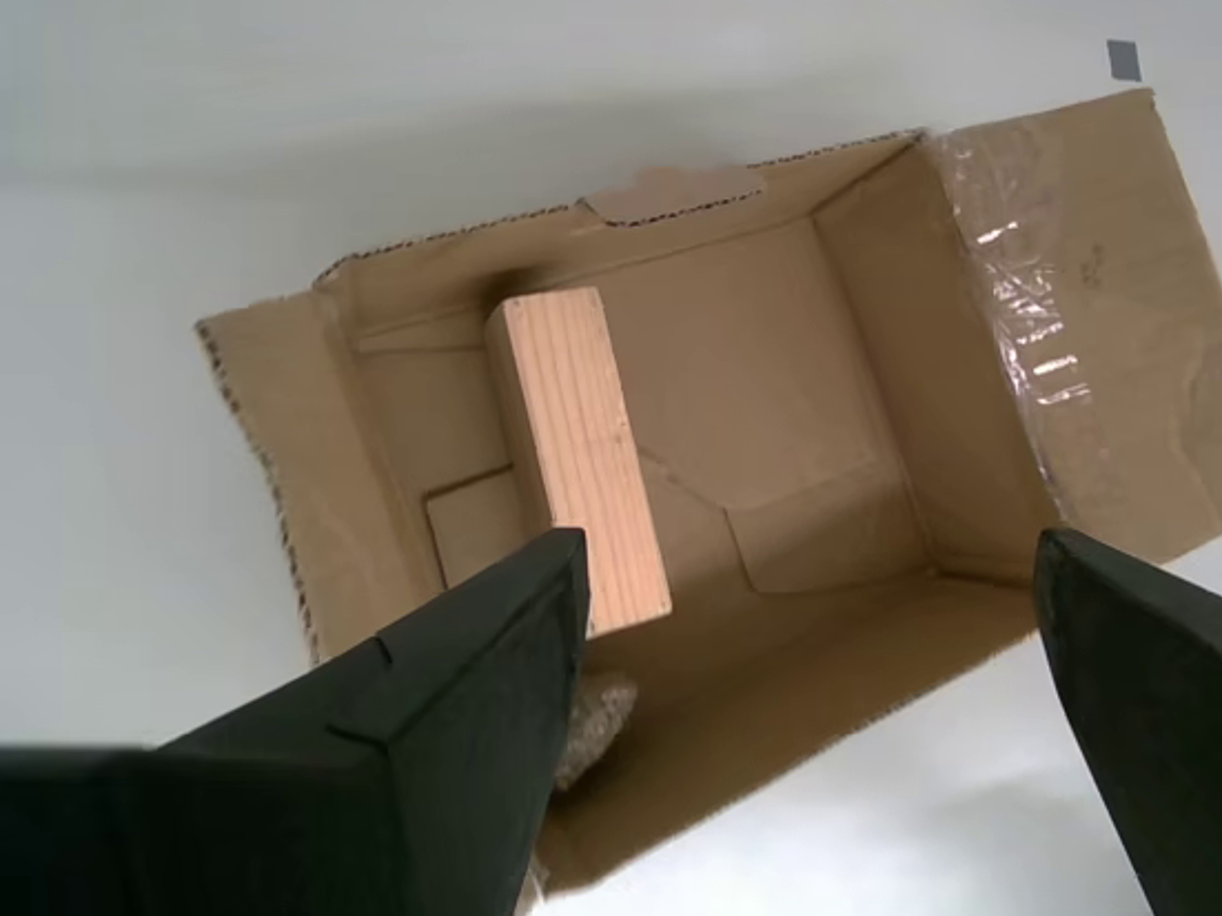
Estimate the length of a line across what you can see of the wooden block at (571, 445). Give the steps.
True size ≈ 12.3 cm
Opposite edges: (536, 295), (614, 628)
Size in pixels = √((614 - 536)² + (628 - 295)²) = 342 px
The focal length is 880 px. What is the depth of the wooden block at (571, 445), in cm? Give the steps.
Distance = focal length · true size / size in pixels = 880 · 12.3 / 342 = 31.6 cm
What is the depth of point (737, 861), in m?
0.40
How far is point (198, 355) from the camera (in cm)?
33.3
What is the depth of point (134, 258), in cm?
32.7
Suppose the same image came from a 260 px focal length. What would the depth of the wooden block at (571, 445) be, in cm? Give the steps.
Distance = focal length · true size / size in pixels = 260 · 12.3 / 342 = 9.4 cm
